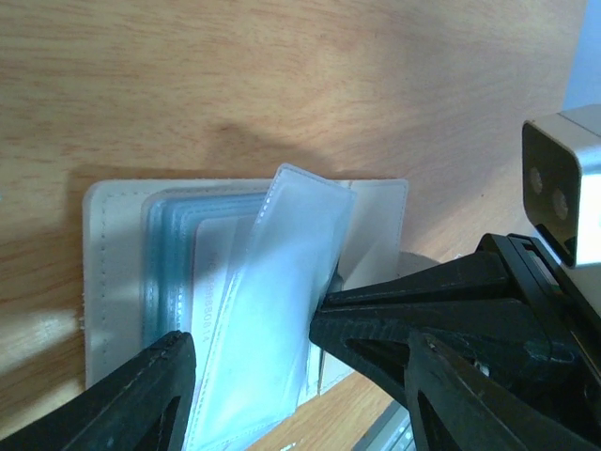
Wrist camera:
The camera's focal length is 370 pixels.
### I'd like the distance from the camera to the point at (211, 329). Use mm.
Around 107 mm.

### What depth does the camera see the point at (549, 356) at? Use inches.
Around 4.5 in.

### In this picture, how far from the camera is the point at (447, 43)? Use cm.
Around 20.2 cm.

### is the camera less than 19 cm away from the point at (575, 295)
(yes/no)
Yes.

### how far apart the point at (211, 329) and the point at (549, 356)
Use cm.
Around 10.5 cm.

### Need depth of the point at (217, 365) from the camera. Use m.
Around 0.112 m.

